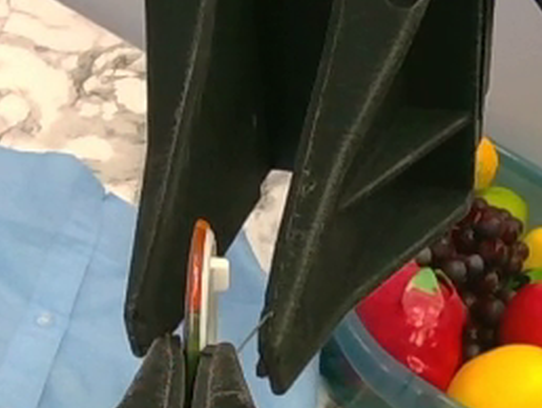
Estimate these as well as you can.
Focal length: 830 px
depth of point (219, 135)
[A] 35.3 cm
[B] 9.8 cm
[C] 18.7 cm
[D] 67.0 cm
Answer:
[C]
depth of the orange-rimmed round badge at pixel (196, 280)
[A] 7.4 cm
[B] 15.6 cm
Answer:
[B]
depth of point (43, 348)
[A] 50.1 cm
[B] 75.9 cm
Answer:
[A]
depth of point (22, 358)
[A] 48.9 cm
[B] 136.7 cm
[C] 81.7 cm
Answer:
[A]
depth of point (28, 322)
[A] 23.4 cm
[B] 111.2 cm
[C] 51.0 cm
Answer:
[C]
depth of point (148, 238)
[A] 9.3 cm
[B] 16.8 cm
Answer:
[B]
Between point (383, 211) and point (76, 301), which is nearer the lens?
[A] point (76, 301)
[B] point (383, 211)
Answer:
[B]
Say how far point (28, 322) is from point (148, 238).
[A] 37.1 cm
[B] 70.4 cm
Answer:
[A]
